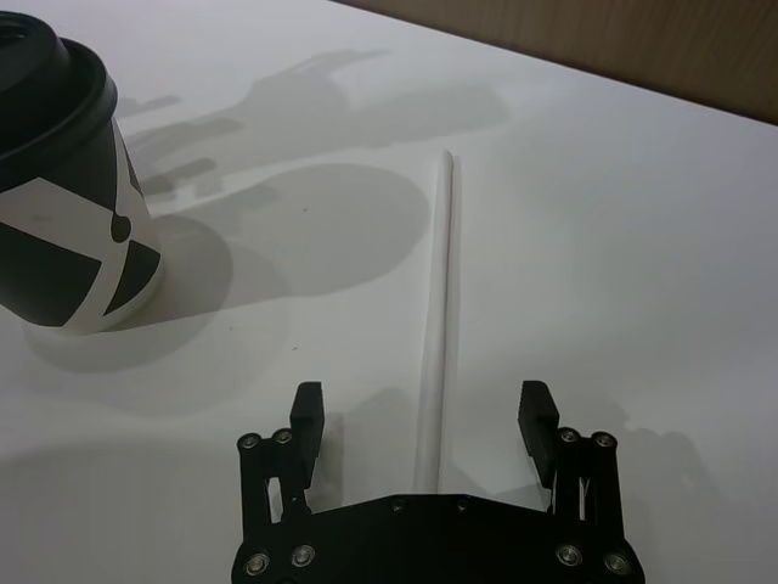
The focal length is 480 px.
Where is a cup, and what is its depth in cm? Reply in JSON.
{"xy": [61, 183], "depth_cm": 14.9}
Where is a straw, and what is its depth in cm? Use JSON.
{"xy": [438, 305], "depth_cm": 22.3}
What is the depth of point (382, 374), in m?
0.20
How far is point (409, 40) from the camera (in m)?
0.38
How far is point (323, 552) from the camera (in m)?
0.10
